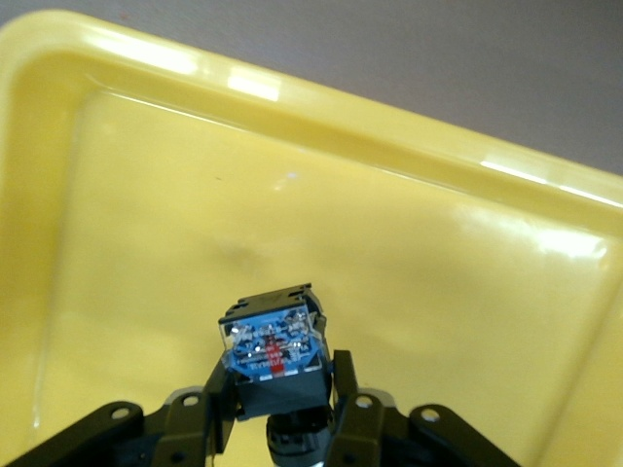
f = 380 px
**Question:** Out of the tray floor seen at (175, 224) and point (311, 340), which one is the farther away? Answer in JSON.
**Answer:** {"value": "tray floor seen at (175, 224)"}

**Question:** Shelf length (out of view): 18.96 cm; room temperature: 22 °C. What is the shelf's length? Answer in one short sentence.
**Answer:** The shelf is 18.96 cm long.

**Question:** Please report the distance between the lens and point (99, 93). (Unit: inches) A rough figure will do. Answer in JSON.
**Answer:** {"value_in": 7}

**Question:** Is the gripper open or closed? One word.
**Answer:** Closed

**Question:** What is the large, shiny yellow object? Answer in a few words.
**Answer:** A plastic tray

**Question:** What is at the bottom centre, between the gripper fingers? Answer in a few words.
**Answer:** A black and blue block-shaped component

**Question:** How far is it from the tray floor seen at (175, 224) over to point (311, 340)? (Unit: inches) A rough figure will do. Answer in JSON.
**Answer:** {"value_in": 4}

